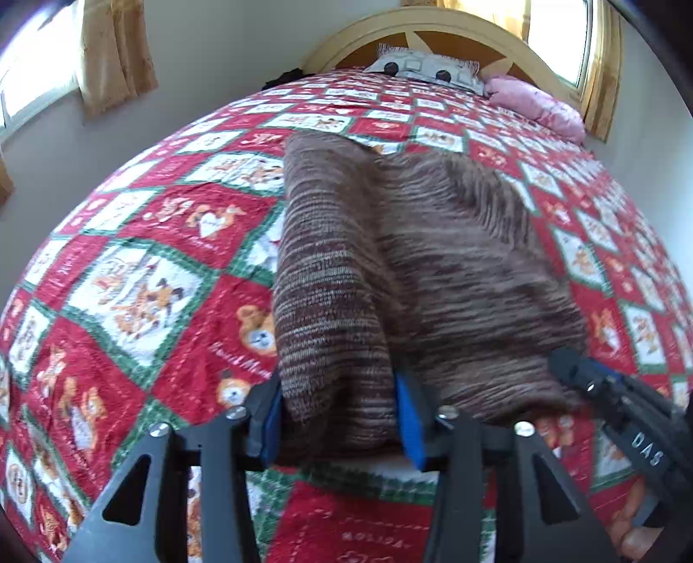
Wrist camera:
The image puts point (306, 355) at a depth of 9 centimeters.
Behind point (531, 448), at a greater camera distance, sits point (326, 303), by 5 centimeters.
Point (413, 498) appears at a camera distance of 9 centimeters.
In camera coordinates, point (166, 180) has a depth of 25 centimeters.
Seen from the camera, point (459, 165) lies at a depth of 20 centimeters.
